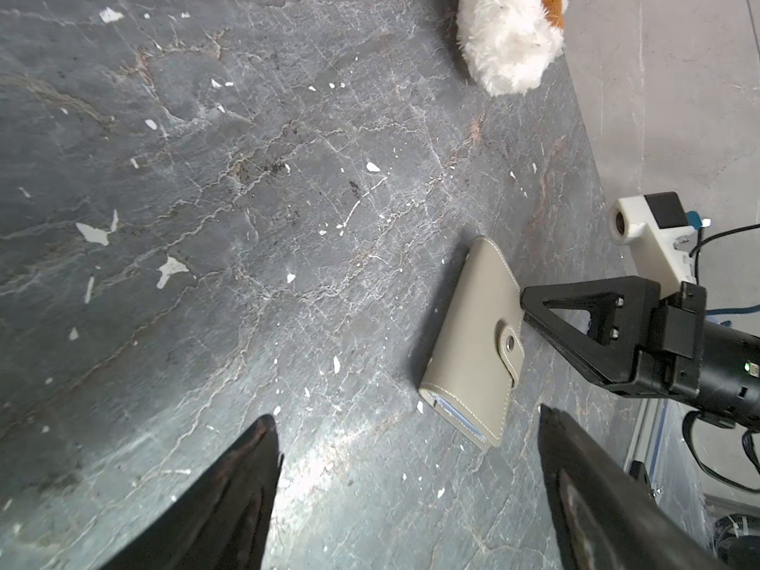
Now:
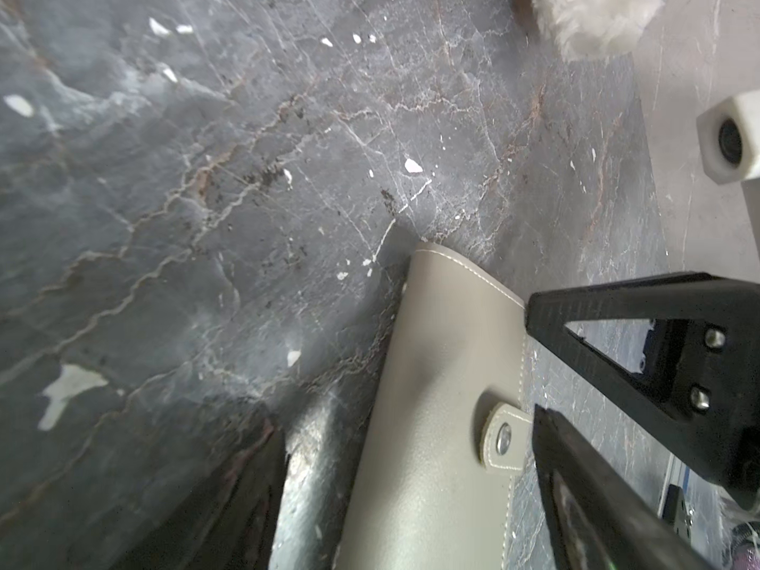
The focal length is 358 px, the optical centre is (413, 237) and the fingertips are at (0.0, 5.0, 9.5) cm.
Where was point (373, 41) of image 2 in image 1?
[343, 86]
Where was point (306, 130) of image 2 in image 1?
[298, 141]
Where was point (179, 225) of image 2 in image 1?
[225, 191]
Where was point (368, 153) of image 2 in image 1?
[339, 156]
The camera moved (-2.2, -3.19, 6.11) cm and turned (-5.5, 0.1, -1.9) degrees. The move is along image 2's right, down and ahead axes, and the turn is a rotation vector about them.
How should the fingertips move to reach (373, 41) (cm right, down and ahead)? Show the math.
Match in image 1: (343, 86)
Lens distortion: small
Corrected for the turn = (343, 86) rotated by (5.5, -0.1, 1.9) degrees = (345, 41)
Disparity in x = 345 - 373 = -28 px
Pixels from centre = 345 - 413 = -68 px
Depth = (focal length × move right - pixels from centre × move ahead) / disparity = (358 × (-2.2) - (-68) × 6.11) / (-28) = (-787.6 - (-415.48)) / (-28) = -372.12 / (-28) = 13.3 cm
Right of the camera ≈ -1.5 cm
Down from the camera ≈ -6.8 cm
Offset = (right, down, depth) - fingertips = (-1.5, -6.8, 13.3) - (0.0, 5.0, 9.5) = (-1.5, -11.8, 3.8) cm
Between the fingers? no
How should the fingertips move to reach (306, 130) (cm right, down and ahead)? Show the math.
Match in image 1: (298, 141)
Lens distortion: small, but non-square pixels can throw off triangulation
Estimated depth ≈ 10.9 cm
Right of the camera ≈ -3.3 cm
Down from the camera ≈ -3.0 cm
Offset = (right, down, depth) - fingertips = (-3.3, -3.0, 10.9) - (0.0, 5.0, 9.5) = (-3.3, -8.0, 1.4) cm
Between the fingers? no
